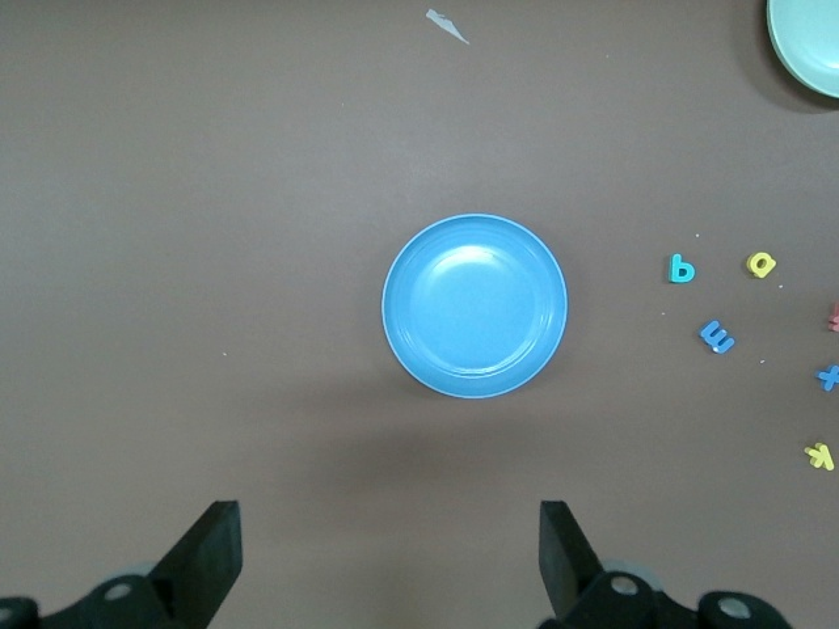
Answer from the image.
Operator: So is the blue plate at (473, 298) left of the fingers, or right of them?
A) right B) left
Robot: A)
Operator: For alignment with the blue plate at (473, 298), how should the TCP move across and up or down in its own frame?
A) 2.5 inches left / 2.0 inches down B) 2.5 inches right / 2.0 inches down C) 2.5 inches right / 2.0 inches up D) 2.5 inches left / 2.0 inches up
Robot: C)
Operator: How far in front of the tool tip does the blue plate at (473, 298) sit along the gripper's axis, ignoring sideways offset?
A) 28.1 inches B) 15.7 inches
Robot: B)
